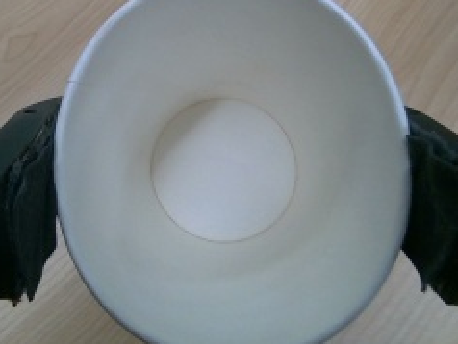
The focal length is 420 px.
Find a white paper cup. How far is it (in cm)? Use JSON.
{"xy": [231, 156], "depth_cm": 12.3}
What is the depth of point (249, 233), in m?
0.119
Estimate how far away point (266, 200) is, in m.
0.120
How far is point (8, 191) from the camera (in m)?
0.070
